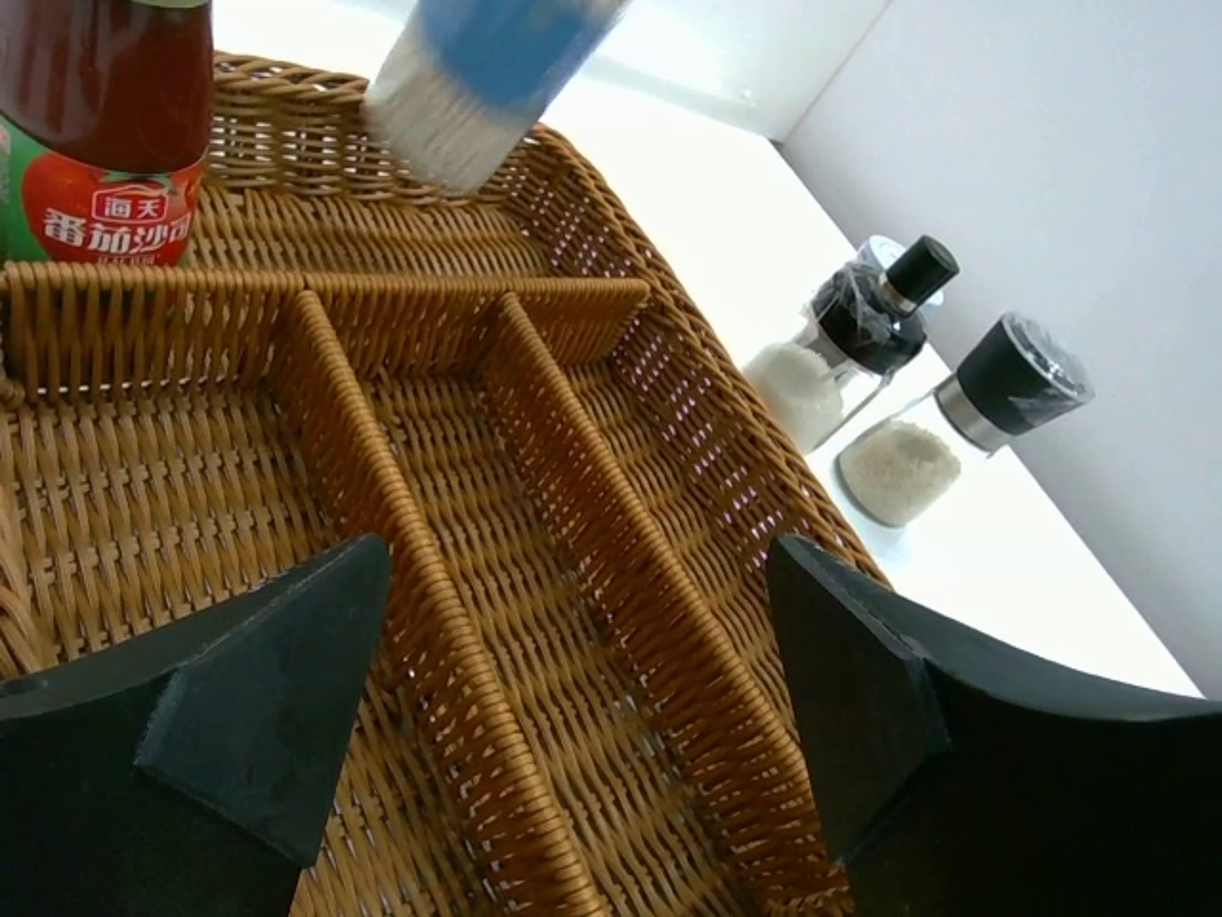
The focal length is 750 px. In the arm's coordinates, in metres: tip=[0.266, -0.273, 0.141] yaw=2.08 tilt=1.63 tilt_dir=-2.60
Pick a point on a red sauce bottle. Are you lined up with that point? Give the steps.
Red sauce bottle: at (104, 77)
Spot straight below the gripper: (389, 756)
Gap right in the image ≈ -0.129 m
Gap up in the image ≈ 0.104 m
Image right, in the arm's axes = (cos(yaw), sin(yaw)) = (cos(2.08), sin(2.08)) = (-0.487, 0.873)
Image up, in the arm's axes = (-sin(yaw), cos(yaw)) = (-0.873, -0.487)
Move = gap right · image right + gap up · image up = -0.129 · (-0.487, 0.873) + 0.104 · (-0.873, -0.487) = (-0.028, -0.163) m
Target = tip + move = (0.266, -0.273) + (-0.028, -0.163) = (0.238, -0.436) m
Distance to move = √((-0.028)² + (-0.163)²) = 0.165 m
Lined up (within 0.02 m)? 0.165 ≥ 0.02, so no
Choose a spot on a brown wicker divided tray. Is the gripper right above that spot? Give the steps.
Brown wicker divided tray: at (482, 381)
Spot straight below the gripper: (389, 756)
Gap right in the image ≈ 0.004 m
Gap up in the image ≈ 0.161 m
Image right, in the arm's axes = (cos(yaw), sin(yaw)) = (cos(2.08), sin(2.08)) = (-0.487, 0.873)
Image up, in the arm's axes = (-sin(yaw), cos(yaw)) = (-0.873, -0.487)
Move = gap right · image right + gap up · image up = 0.004 · (-0.487, 0.873) + 0.161 · (-0.873, -0.487) = (-0.143, -0.075) m
Target = tip + move = (0.266, -0.273) + (-0.143, -0.075) = (0.123, -0.348) m
Distance to move = √((-0.143)² + (-0.075)²) = 0.161 m
Lined up (within 0.02 m)? 0.161 ≥ 0.02, so no
